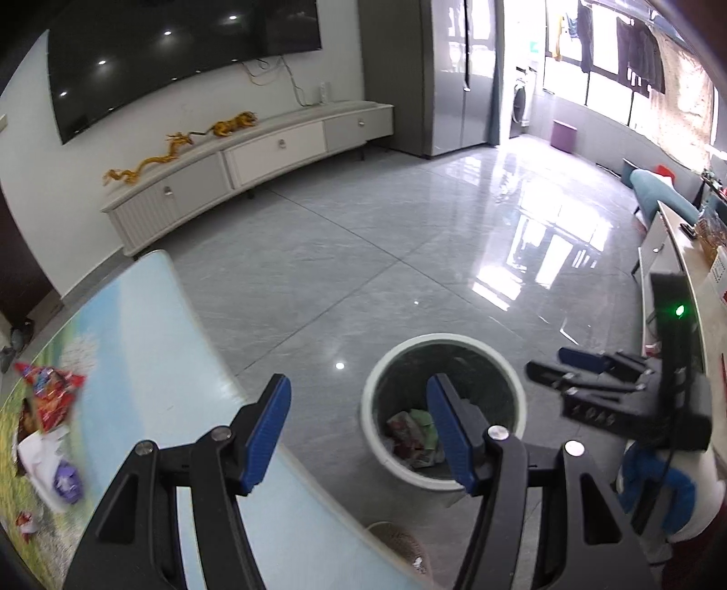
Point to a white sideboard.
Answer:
(682, 272)

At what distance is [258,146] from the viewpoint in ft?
3.868

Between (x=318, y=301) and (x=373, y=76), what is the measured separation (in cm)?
174.3

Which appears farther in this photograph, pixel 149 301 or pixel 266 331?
pixel 266 331

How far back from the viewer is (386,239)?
1.082 meters

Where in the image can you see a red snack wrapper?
(52,395)

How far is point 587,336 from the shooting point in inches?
28.25

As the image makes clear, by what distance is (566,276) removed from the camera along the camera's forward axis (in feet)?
2.996

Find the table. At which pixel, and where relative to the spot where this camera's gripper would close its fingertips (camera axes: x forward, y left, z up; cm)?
(150, 354), offset (8.0, 20.1, -1.2)

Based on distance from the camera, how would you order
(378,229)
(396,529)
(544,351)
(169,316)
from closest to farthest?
1. (169,316)
2. (396,529)
3. (544,351)
4. (378,229)

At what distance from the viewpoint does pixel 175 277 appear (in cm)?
28.3

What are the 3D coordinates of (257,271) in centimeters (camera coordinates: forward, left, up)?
(99.6, 38.3, 13.1)

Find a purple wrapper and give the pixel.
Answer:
(68, 481)

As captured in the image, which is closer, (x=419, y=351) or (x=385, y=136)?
(x=419, y=351)

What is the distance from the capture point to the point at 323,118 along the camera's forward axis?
1.315 meters

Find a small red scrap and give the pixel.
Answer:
[25, 521]

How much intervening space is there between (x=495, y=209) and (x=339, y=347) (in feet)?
3.523

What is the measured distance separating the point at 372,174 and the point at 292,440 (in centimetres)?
147.6

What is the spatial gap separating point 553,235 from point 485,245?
0.463 m

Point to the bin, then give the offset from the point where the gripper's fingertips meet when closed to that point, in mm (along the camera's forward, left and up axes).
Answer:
[515, 386], offset (241, -242, -90)

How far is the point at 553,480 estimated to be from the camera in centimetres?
5.5

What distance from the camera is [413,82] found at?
4.369ft

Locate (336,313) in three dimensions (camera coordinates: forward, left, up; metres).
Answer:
(0.840, 0.069, -0.022)
